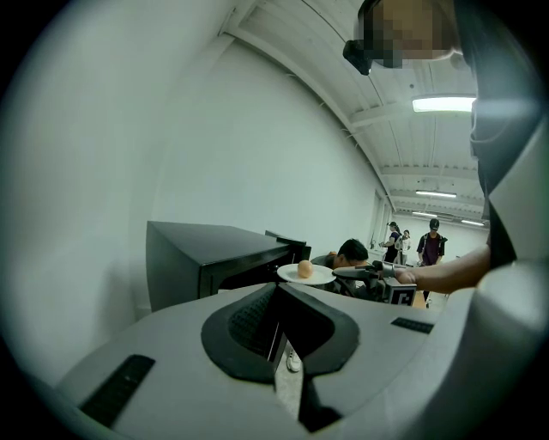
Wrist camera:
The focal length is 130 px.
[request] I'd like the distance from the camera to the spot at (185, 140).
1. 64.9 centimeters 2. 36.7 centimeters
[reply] 1.
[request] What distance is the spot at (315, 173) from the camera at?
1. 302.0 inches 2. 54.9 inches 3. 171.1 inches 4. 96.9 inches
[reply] 2.
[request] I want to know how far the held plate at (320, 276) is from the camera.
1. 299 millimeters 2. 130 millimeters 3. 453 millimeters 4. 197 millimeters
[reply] 1.
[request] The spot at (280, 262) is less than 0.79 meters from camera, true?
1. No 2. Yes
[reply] 2.
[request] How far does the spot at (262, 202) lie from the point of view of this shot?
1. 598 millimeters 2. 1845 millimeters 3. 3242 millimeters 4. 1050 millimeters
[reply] 4.
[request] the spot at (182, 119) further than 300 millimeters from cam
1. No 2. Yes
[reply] 2.
